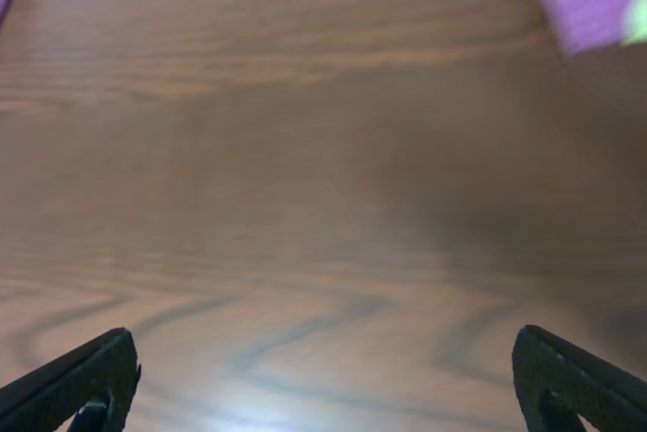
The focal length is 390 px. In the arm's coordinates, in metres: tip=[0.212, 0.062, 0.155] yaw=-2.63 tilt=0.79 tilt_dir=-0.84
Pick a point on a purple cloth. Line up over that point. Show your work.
Purple cloth: pixel (587, 19)
Going straight down, the gripper lands at: (378, 354)
Gap right in the image ≈ 0.155 m
Gap up in the image ≈ 0.216 m
Image right, in the arm's axes = (cos(yaw), sin(yaw)) = (cos(-2.63), sin(-2.63)) = (-0.872, -0.490)
Image up, in the arm's axes = (-sin(yaw), cos(yaw)) = (0.490, -0.872)
Move = gap right × image right + gap up × image up = 0.155 × (-0.872, -0.490) + 0.216 × (0.490, -0.872) = (-0.029, -0.264) m
New position = tip + move = (0.212, 0.062) + (-0.029, -0.264) = (0.183, -0.202) m
Length of the move = √((-0.029)² + (-0.264)²) = 0.266 m
Lined up before moving (within 0.02 m)? 0.266 ≥ 0.02, so no
